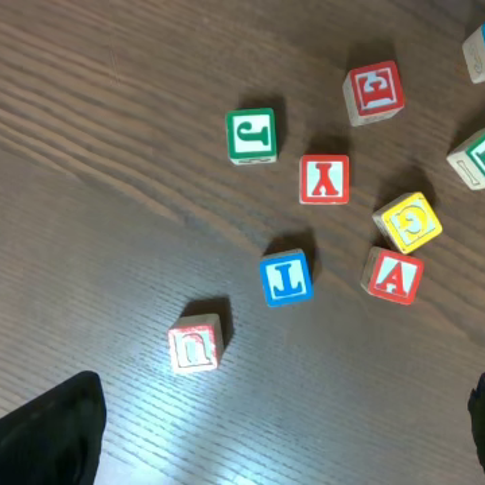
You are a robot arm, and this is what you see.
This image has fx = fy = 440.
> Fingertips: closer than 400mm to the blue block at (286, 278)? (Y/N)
Y.
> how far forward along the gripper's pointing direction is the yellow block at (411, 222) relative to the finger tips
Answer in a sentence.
Along the gripper's pointing direction, the yellow block at (411, 222) lies ahead of the fingertips by 18.5cm.
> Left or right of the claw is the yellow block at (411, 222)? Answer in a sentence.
For alignment with the yellow block at (411, 222), the direction of travel is right.
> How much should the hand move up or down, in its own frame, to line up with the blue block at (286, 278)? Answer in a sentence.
The gripper's vertical error to the blue block at (286, 278), expressed in its own frame, is 7.1cm down.
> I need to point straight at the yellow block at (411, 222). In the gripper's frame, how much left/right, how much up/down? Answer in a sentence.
The in-plane displacement from the gripper axis to the yellow block at (411, 222) amounts to 8.1cm to the right and 3.9cm down.
